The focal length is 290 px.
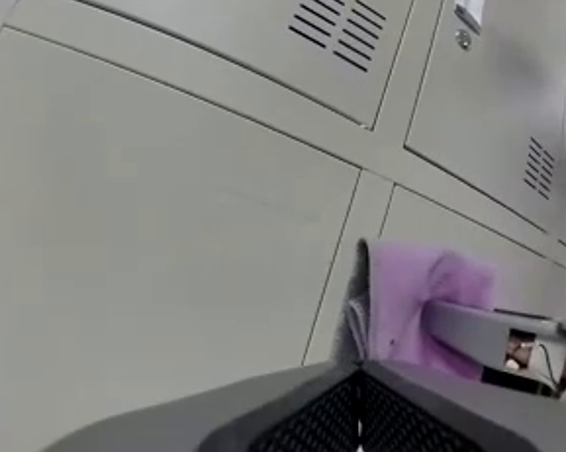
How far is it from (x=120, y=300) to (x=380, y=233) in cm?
17.8

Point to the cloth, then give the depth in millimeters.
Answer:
(398, 284), 199 millimeters

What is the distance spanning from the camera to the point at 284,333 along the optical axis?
0.20m

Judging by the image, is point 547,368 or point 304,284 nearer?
point 547,368

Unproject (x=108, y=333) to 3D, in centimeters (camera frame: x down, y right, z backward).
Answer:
(6.4, -10.6, -16.9)

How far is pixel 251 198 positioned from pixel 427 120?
6.27 inches

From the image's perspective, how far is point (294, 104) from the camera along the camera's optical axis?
0.19 metres

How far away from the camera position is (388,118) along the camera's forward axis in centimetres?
20.7

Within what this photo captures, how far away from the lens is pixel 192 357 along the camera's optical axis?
183 millimetres

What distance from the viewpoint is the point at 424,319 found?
19.8cm

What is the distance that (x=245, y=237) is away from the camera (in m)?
0.19

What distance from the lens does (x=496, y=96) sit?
23.9cm

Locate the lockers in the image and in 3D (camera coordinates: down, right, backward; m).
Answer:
(183, 161), at (-0.037, -0.059, -0.174)

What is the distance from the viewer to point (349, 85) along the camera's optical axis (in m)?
0.20

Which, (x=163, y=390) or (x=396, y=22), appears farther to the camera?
(x=396, y=22)

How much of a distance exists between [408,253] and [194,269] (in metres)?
0.14

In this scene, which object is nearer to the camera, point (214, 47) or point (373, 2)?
point (214, 47)

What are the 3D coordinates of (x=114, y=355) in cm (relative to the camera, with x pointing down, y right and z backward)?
(7.8, -10.5, -17.1)

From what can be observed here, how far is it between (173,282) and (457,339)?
0.603 ft
